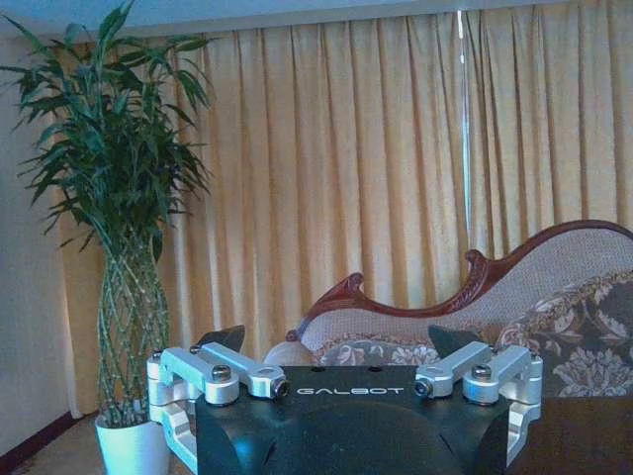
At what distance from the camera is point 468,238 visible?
2.30 m

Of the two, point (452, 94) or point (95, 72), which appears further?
point (452, 94)

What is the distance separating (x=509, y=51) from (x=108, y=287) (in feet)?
8.29

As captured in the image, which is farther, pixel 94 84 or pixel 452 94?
pixel 452 94

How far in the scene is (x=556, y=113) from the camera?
2.31 meters

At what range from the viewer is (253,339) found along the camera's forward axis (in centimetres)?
238.6

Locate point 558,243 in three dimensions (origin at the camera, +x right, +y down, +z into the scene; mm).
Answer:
(1099, 4, 1771)

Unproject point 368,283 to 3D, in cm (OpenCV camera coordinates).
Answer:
(30.0, 24.3, 234.0)

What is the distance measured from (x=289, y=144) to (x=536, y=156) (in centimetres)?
148.5

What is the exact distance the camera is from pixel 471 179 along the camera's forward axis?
7.514 feet

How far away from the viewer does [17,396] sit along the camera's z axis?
203.0 cm

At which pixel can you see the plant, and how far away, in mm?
(124,228), 1692 mm

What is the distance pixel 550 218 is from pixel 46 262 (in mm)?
2999

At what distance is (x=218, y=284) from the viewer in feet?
7.76

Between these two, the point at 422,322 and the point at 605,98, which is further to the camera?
the point at 605,98

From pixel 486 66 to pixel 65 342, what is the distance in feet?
10.05

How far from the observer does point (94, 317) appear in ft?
7.80

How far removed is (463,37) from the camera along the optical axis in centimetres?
229.5
